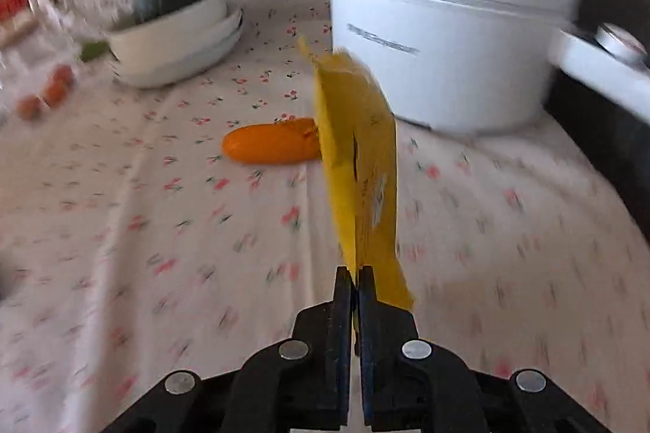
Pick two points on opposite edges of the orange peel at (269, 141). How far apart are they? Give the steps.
Physical span: about 3.3 cm
Endpoints: (266, 123), (273, 165)
Apparent span = sqrt((273 - 266)^2 + (165 - 123)^2) = 43 px
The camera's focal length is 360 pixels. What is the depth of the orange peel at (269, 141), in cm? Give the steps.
Distance = focal length * physical span / apparent span = 360 * 3.3 / 43 = 27.6 cm
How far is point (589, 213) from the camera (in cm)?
23.3
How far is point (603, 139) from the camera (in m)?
0.38
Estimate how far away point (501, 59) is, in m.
0.24
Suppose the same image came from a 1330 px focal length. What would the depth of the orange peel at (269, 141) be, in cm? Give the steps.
Distance = focal length * physical span / apparent span = 1330 * 3.3 / 43 = 102.1 cm
